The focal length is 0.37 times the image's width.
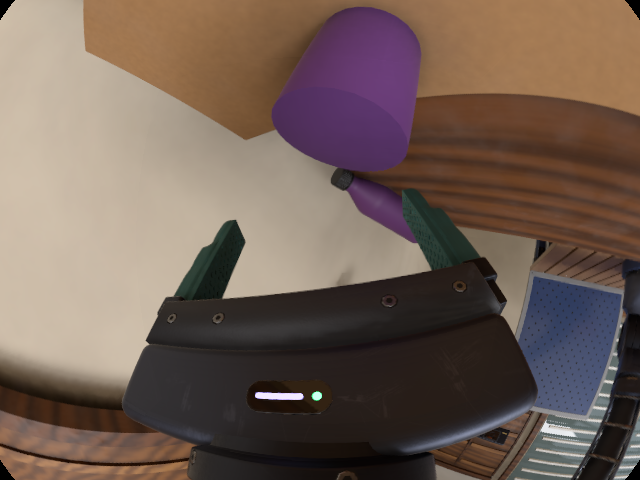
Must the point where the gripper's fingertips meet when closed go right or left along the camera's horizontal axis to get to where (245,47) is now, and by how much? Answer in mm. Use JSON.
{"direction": "left", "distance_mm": 36}

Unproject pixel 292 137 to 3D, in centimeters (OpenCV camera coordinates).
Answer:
(-0.9, -3.5, 7.5)

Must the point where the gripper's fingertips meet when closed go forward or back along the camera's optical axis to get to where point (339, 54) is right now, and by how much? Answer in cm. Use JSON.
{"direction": "back", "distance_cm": 10.3}

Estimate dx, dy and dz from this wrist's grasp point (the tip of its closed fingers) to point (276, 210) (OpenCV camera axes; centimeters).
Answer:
(-8.3, -4.1, 29.0)

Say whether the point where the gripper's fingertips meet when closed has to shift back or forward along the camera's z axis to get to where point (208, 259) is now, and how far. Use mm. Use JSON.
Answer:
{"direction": "back", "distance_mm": 34}

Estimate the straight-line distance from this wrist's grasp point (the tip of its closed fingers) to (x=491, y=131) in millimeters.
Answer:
173

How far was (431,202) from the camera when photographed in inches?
13.93

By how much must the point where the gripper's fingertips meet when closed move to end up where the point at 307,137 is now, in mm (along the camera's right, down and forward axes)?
(-3, -18, -80)

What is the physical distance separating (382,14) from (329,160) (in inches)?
2.39

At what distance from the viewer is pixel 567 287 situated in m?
0.566

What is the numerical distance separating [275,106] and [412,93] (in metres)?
0.041

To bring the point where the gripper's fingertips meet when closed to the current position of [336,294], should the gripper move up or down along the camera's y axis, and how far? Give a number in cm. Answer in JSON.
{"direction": "down", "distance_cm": 3.1}

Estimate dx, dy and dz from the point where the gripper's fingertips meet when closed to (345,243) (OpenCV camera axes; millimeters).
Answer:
(69, 25, 473)

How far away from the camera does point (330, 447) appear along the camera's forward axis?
0.096 ft

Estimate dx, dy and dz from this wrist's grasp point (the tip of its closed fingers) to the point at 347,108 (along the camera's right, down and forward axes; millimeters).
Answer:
(8, -18, -100)

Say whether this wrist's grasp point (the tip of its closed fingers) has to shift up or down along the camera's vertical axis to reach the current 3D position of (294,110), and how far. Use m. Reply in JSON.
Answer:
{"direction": "up", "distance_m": 0.021}

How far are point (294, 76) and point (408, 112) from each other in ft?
0.110

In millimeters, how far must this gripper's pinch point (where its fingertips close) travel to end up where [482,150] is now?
182

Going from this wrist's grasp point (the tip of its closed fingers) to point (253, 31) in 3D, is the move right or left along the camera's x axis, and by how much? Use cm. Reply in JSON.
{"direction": "left", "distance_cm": 3.0}

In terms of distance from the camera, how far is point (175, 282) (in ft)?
1.028
